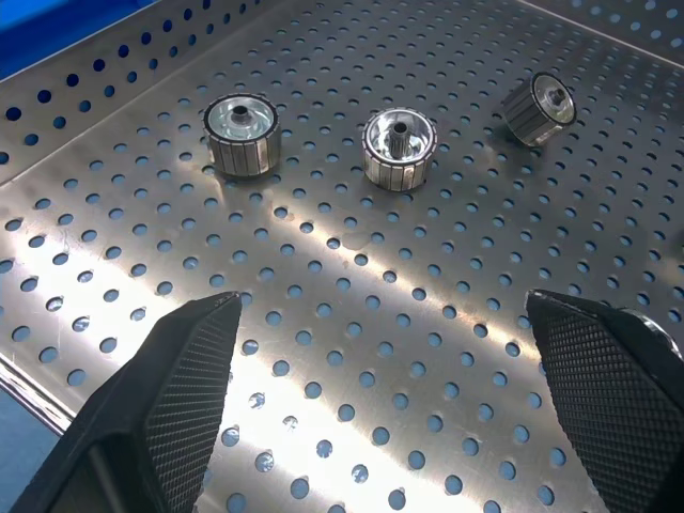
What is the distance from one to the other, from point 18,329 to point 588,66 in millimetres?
419

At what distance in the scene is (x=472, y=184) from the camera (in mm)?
256

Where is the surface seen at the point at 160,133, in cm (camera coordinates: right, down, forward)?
(-10.3, -7.3, 24.8)

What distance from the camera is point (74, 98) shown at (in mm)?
225

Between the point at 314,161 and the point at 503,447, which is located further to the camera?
the point at 314,161

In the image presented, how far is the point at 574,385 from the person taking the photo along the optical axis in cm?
8.2

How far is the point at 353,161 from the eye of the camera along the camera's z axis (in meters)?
0.255

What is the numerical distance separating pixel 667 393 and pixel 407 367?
13.6 centimetres

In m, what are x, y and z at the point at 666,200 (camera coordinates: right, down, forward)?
(0.213, -0.036, 0.267)

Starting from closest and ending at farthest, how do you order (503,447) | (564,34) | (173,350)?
(173,350) < (503,447) < (564,34)

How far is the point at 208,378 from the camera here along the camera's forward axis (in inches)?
3.15

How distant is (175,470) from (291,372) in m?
0.120

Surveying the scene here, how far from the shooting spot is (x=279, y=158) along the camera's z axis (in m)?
0.244

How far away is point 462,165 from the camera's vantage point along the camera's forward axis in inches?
10.40

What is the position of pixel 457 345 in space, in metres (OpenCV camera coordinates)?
(0.058, 0.042, 0.199)

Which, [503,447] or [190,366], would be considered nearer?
[190,366]

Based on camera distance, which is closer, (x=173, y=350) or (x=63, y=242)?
(x=173, y=350)

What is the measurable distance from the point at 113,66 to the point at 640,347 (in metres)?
0.271

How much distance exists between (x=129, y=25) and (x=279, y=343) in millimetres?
194

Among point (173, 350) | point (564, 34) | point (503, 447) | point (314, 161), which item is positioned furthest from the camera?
point (564, 34)

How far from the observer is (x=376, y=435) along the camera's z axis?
17.5 cm

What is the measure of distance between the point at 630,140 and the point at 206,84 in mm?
294

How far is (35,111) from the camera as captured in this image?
0.693 feet
